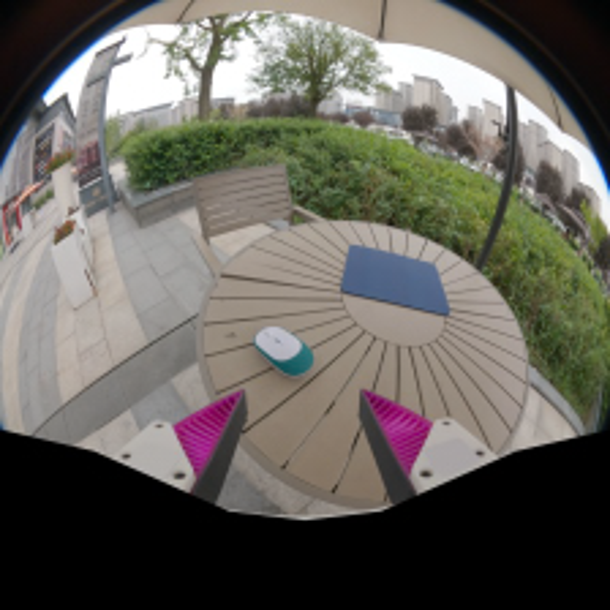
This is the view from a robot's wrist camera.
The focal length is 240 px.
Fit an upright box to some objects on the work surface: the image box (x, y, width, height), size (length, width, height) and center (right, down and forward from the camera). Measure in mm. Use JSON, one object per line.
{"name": "white and teal computer mouse", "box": [253, 327, 60, 49], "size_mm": [98, 51, 32], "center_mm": [-34, 71, 355]}

